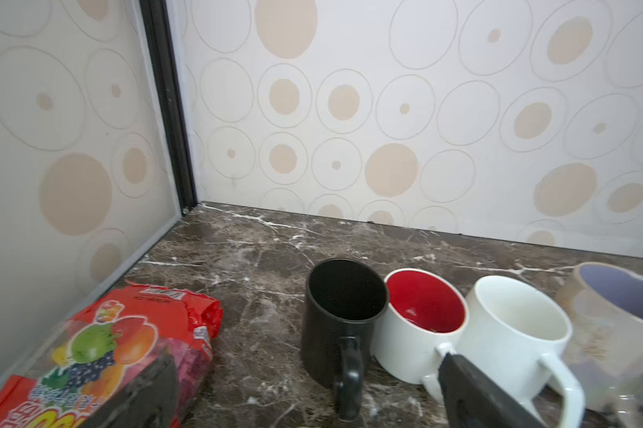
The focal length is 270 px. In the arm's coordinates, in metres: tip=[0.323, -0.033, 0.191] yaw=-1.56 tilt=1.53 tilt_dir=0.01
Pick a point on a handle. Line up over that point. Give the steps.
Handle: pixel (346, 384)
Going straight down, the gripper lands: below the image
Error right in the image ~ 0.040 m
Error up in the image ~ 0.066 m
Image right, in the arm's axes = (cos(yaw), sin(yaw)) = (cos(-1.56), sin(-1.56)) = (0.011, -1.000)
Image up, in the arm's axes = (-sin(yaw), cos(yaw)) = (1.000, 0.011)
Move = error right * image right + error up * image up = 0.040 * (0.011, -1.000) + 0.066 * (1.000, 0.011) = (0.066, -0.039) m
Goal = tip + move = (0.323, -0.033) + (0.066, -0.039) = (0.389, -0.072) m
Length of the move = sqrt(0.066**2 + (-0.039)**2) = 0.077 m
Lined up already (within 0.02 m)? 0.077 >= 0.02, so no
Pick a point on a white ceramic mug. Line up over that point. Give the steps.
White ceramic mug: pixel (615, 325)
Going straight down, the gripper lands: below the image
Error right in the image ~ 0.272 m
Error up in the image ~ 0.099 m
Image right, in the arm's axes = (cos(yaw), sin(yaw)) = (cos(-1.56), sin(-1.56)) = (0.011, -1.000)
Image up, in the arm's axes = (-sin(yaw), cos(yaw)) = (1.000, 0.011)
Move = error right * image right + error up * image up = 0.272 * (0.011, -1.000) + 0.099 * (1.000, 0.011) = (0.102, -0.271) m
Goal = tip + move = (0.323, -0.033) + (0.102, -0.271) = (0.425, -0.304) m
Length of the move = sqrt(0.102**2 + (-0.271)**2) = 0.290 m
Lined up already (within 0.02 m)? 0.290 >= 0.02, so no
